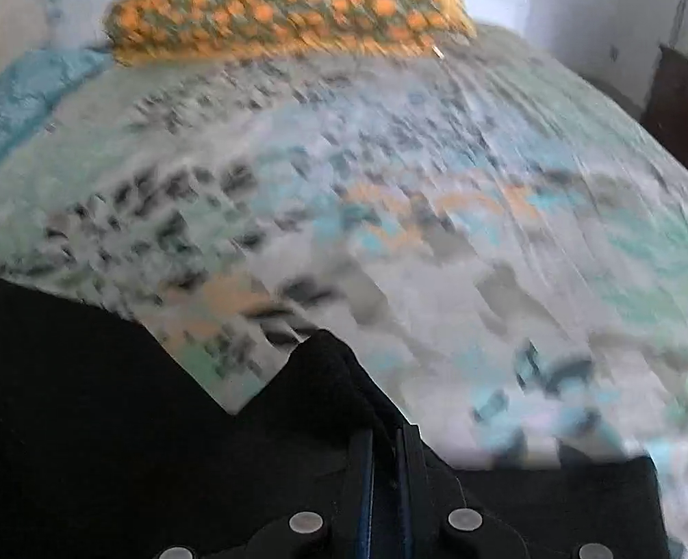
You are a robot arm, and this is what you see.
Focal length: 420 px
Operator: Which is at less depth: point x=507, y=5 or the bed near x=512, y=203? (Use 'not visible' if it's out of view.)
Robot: The bed near x=512, y=203 sits closer.
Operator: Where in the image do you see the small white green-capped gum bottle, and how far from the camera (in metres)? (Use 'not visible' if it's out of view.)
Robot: not visible
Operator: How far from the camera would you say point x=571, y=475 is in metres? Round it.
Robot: I'd estimate 0.21 m.
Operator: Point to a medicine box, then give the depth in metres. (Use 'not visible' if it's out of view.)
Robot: not visible
